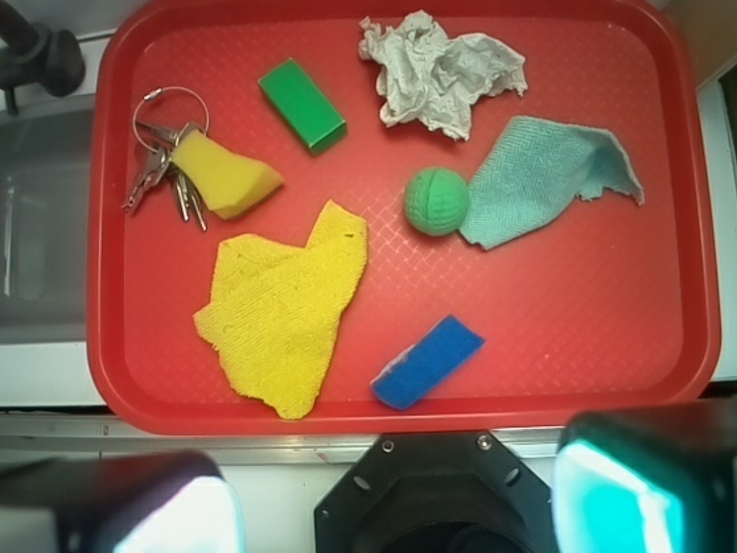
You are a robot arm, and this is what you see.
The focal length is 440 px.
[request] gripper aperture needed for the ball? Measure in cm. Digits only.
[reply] 4
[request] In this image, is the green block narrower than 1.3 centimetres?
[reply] nope
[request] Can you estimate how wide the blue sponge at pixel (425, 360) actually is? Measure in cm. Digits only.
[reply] 3
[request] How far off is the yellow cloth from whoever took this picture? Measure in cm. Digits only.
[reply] 27
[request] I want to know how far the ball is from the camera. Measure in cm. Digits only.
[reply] 25
